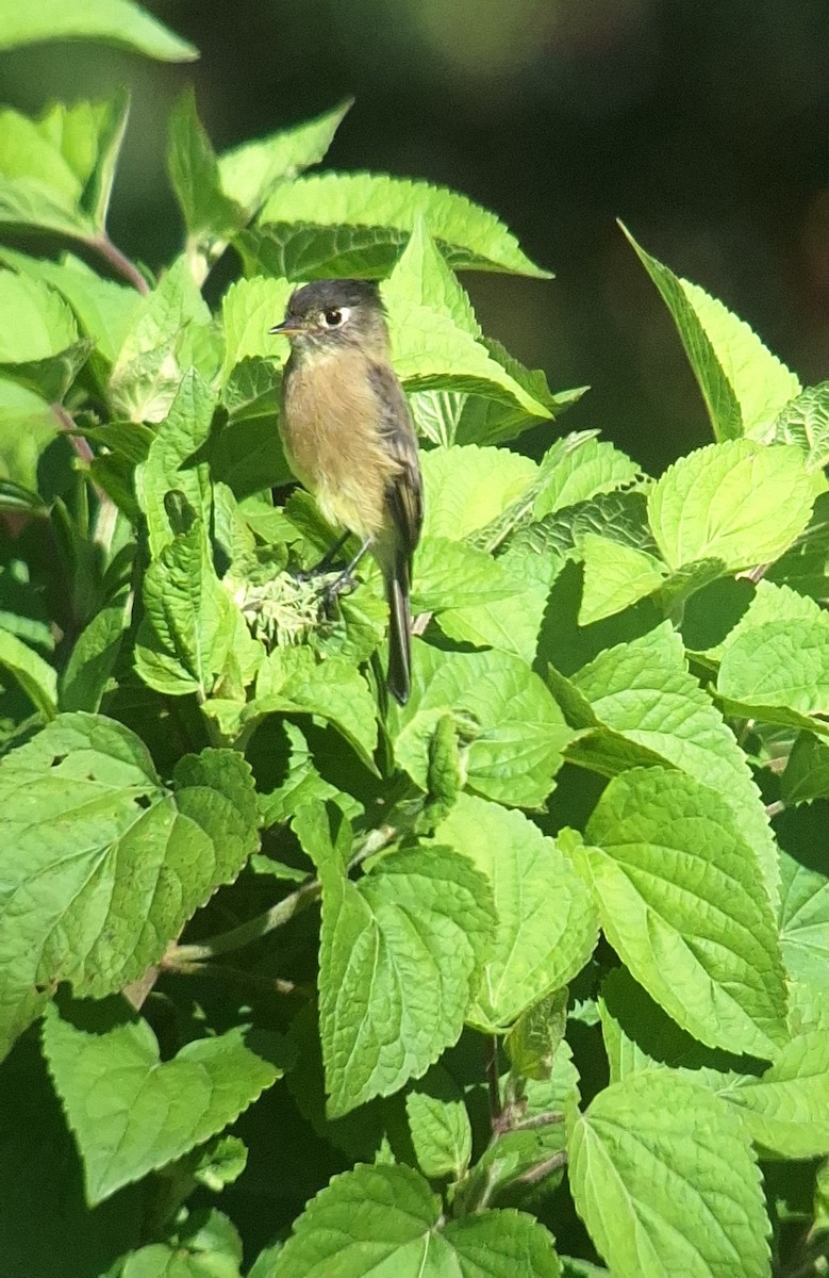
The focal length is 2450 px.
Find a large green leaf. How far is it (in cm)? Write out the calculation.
Pixel: (377, 226)
Opposite edges: (244, 234), (548, 273)
Size in pixels = sqrt((548 - 244)^2 + (273 - 234)^2) = 306 px
True size: about 8.3 cm
Depth = focal length * true size / size in pixels = 2450 * 8.3 / 306 = 66.5 cm
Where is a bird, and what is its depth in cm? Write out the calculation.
Pixel: (357, 437)
Opposite edges: (318, 280), (407, 698)
Size in pixels = sqrt((407 - 318)^2 + (698 - 280)^2) = 427 px
True size: about 13.2 cm
Depth = focal length * true size / size in pixels = 2450 * 13.2 / 427 = 75.7 cm
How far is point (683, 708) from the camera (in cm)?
57.8
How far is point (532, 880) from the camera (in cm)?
56.0
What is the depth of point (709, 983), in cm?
56.3
